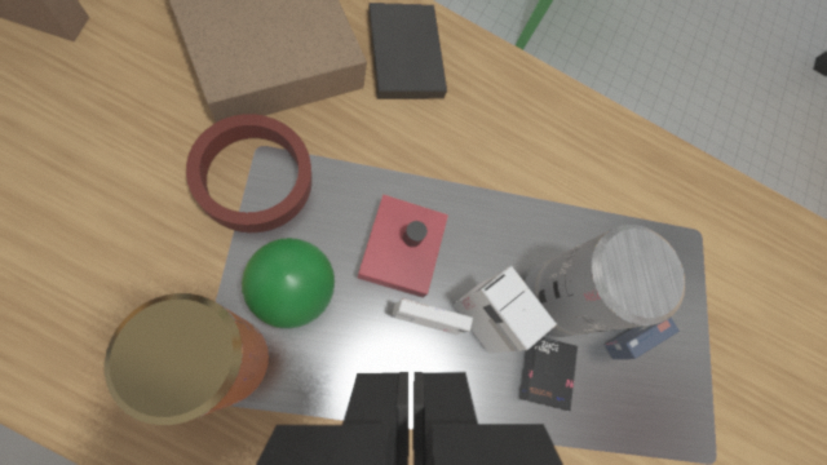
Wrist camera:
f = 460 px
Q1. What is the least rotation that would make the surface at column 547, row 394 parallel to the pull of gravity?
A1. roughly 90°

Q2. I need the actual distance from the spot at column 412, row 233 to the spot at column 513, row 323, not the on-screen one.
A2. roughly 0.10 meters

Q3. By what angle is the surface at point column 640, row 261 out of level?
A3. roughly 0°

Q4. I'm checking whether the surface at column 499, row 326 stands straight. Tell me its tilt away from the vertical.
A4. roughly 0°

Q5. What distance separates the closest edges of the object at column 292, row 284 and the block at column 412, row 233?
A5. roughly 0.02 meters

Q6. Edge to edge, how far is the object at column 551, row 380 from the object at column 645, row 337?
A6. roughly 0.03 meters

